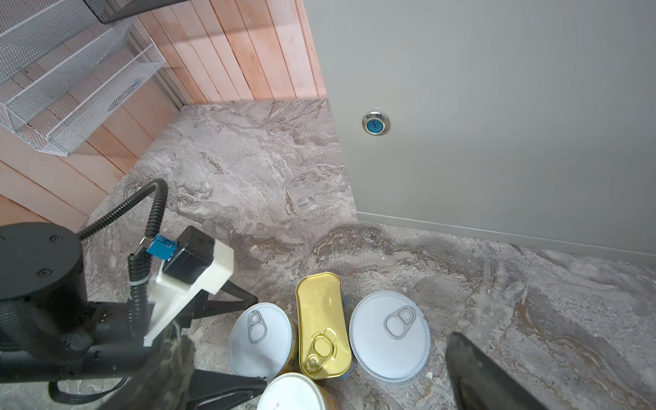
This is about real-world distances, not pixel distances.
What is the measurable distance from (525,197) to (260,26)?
0.587 m

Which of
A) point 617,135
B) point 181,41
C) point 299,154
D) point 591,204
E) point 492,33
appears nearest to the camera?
point 492,33

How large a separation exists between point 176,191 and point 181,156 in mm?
116

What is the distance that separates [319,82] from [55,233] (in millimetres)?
567

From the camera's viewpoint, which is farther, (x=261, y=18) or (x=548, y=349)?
(x=261, y=18)

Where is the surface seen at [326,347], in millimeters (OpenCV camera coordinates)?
(-2, 138, 268)

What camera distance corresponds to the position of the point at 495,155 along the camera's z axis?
235 millimetres

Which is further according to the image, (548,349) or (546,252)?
(546,252)

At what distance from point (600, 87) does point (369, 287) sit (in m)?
0.269

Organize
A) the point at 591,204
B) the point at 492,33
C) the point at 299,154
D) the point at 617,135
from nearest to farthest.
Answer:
1. the point at 492,33
2. the point at 617,135
3. the point at 591,204
4. the point at 299,154

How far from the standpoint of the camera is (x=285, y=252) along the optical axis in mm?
399

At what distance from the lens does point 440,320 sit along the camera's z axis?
299 mm

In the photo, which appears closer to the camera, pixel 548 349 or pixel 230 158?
pixel 548 349

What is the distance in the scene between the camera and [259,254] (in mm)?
408

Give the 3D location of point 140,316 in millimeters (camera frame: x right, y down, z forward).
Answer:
(-146, 81, 193)

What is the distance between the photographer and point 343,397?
281 millimetres

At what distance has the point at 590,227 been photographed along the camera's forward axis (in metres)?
0.269

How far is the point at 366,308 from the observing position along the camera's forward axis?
0.268 metres

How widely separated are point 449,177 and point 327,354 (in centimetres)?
21.3

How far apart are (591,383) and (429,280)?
0.153m

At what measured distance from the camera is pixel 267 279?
15.01 inches

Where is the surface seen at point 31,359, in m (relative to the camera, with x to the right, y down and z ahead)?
(-0.214, 0.105, 0.176)

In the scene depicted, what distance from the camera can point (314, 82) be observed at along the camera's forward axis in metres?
0.626
